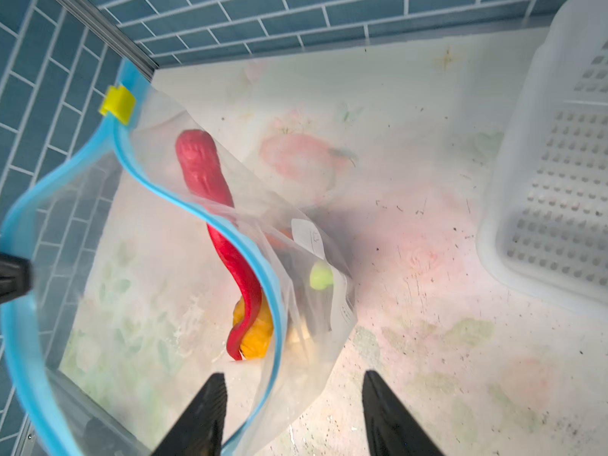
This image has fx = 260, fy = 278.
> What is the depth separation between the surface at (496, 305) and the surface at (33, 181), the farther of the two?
7.8 inches
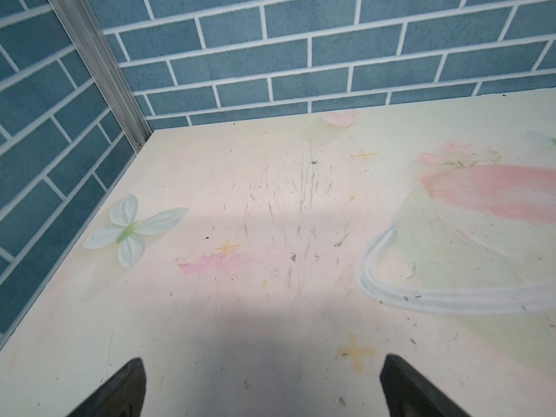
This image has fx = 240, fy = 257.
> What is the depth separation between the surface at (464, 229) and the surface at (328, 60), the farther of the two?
6.0 inches
